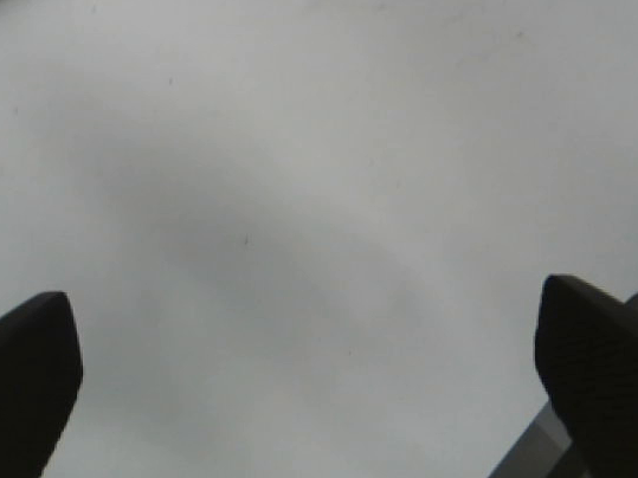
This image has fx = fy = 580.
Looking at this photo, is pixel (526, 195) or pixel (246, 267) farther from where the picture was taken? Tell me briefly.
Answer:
Pixel (526, 195), it's more distant.
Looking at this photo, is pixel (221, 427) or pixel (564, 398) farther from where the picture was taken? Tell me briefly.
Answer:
Pixel (221, 427), it's more distant.
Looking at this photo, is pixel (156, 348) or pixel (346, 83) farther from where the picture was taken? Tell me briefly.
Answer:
Pixel (346, 83), it's more distant.
